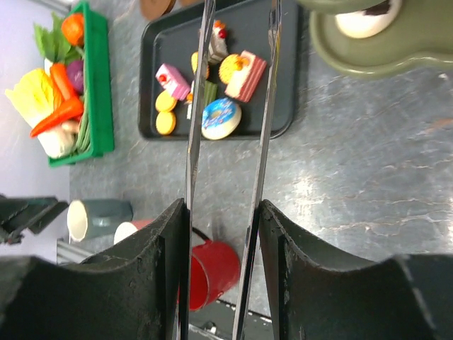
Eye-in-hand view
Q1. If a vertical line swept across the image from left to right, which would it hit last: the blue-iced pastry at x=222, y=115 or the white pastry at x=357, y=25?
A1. The white pastry.

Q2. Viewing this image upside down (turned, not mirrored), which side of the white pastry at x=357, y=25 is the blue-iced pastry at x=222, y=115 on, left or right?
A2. Right.

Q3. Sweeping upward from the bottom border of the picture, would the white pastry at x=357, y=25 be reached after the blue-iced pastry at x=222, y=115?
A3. Yes.

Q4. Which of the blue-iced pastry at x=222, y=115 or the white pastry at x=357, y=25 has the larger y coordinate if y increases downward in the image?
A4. The blue-iced pastry.

